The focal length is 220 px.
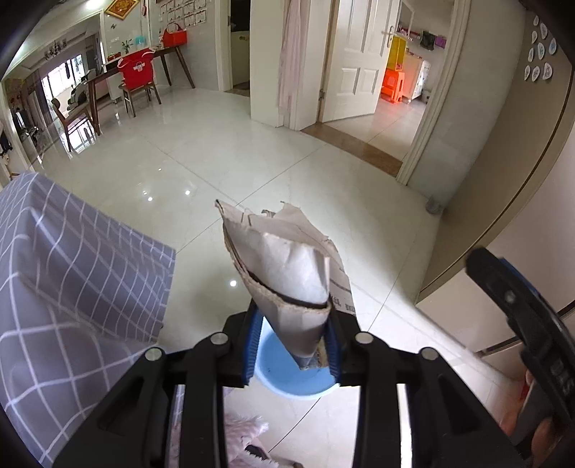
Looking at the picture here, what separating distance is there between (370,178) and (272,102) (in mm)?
861

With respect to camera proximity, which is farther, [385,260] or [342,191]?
[342,191]

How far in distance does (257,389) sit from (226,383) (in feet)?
2.20

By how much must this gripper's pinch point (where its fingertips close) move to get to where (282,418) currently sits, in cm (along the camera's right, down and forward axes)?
(-2.3, 52.1, 39.5)

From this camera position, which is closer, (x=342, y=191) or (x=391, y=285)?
(x=391, y=285)

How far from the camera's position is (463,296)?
0.55 meters

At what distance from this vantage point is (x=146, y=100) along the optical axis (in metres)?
2.09

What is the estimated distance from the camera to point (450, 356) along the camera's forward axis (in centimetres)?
63.8

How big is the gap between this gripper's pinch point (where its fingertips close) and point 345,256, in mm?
790

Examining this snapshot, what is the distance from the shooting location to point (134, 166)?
118.8cm

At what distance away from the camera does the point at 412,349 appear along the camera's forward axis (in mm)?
670

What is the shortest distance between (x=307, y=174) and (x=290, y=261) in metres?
1.15

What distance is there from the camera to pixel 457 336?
0.66 metres

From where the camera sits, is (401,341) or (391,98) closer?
(401,341)

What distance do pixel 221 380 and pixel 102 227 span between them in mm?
308

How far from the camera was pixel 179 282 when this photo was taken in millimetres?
766

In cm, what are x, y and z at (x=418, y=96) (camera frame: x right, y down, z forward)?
(220.9, -245.4, 272.0)

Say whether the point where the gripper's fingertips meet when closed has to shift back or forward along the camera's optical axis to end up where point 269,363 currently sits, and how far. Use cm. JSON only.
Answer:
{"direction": "forward", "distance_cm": 47.5}

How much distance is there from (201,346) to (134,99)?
3.52m

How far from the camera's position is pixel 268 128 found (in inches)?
58.31

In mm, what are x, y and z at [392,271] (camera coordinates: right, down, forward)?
(437, 134, 860)

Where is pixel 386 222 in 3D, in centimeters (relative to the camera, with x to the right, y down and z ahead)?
(47.6, -8.5, 101.5)

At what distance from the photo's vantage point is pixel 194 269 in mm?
803

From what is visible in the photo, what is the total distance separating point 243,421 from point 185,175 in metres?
1.19

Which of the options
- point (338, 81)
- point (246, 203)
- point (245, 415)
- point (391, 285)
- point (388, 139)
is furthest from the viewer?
point (388, 139)

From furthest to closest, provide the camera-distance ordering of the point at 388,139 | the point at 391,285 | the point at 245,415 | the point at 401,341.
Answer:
the point at 388,139
the point at 391,285
the point at 401,341
the point at 245,415

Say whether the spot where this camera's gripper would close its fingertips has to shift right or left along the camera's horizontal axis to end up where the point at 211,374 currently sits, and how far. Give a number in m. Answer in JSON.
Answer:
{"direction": "left", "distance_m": 0.024}
